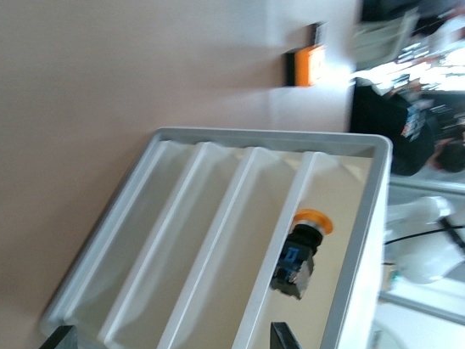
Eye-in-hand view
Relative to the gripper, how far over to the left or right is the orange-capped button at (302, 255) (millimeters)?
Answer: 104 millimeters right
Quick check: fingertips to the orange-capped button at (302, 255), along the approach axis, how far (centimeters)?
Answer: approx. 12.7 centimeters
